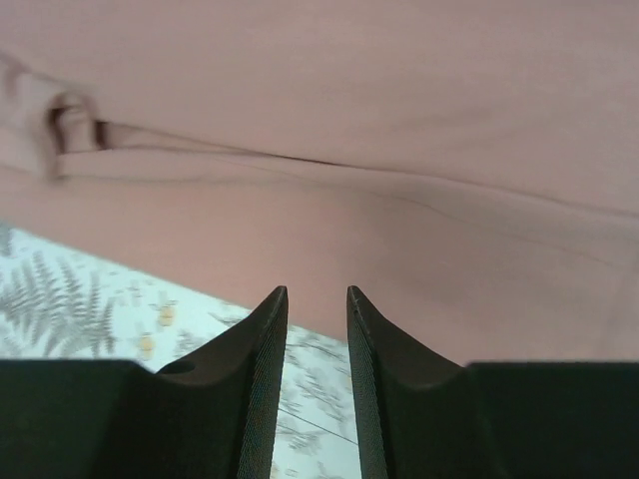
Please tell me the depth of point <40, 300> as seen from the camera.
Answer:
35.4 cm
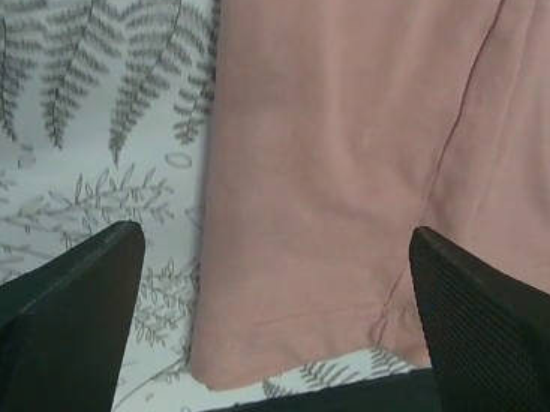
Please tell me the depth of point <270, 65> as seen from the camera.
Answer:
18.4 cm
